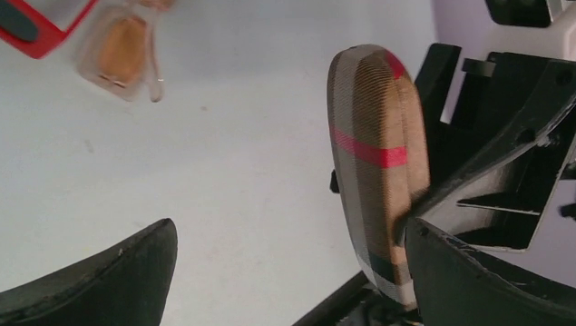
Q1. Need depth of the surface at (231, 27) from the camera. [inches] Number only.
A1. 14.9

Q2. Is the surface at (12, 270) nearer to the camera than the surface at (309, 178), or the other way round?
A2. surface at (12, 270)

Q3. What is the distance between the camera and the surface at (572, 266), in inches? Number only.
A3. 27.5

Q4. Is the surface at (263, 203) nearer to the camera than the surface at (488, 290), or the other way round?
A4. surface at (488, 290)

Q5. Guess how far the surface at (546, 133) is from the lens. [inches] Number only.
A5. 7.3

